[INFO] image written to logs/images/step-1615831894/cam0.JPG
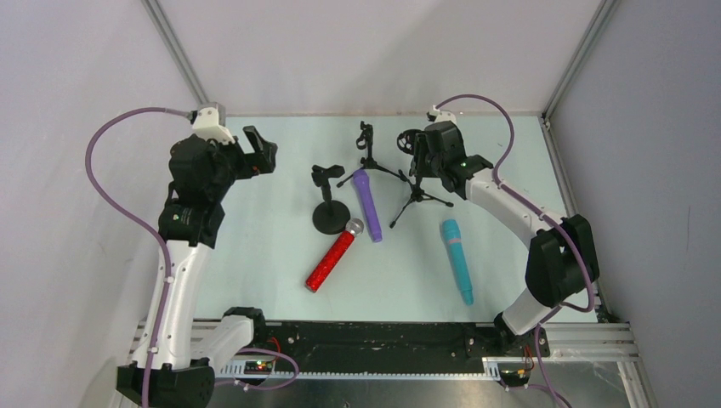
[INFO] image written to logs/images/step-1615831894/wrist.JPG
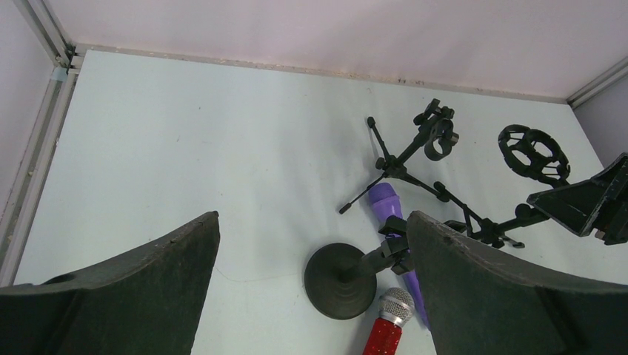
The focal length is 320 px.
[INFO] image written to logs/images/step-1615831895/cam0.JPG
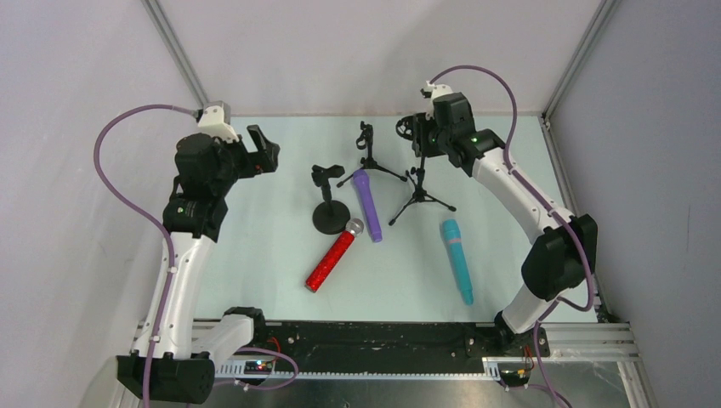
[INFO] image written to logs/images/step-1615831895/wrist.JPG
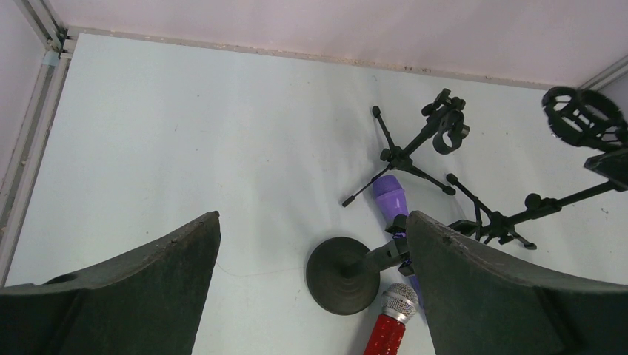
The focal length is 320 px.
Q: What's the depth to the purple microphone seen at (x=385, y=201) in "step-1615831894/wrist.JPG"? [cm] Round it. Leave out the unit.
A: 51
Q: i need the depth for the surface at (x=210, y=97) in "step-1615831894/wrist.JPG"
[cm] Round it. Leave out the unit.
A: 57
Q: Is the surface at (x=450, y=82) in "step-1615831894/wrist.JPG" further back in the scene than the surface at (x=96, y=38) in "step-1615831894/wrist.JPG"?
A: yes
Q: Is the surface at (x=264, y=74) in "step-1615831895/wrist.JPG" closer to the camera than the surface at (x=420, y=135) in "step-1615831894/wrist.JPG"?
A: no
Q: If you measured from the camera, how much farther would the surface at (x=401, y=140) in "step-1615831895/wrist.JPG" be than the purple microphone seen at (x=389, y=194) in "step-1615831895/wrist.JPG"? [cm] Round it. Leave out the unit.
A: 11
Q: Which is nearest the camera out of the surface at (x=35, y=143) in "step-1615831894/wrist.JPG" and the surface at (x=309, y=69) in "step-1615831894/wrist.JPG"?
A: surface at (x=35, y=143) in "step-1615831894/wrist.JPG"
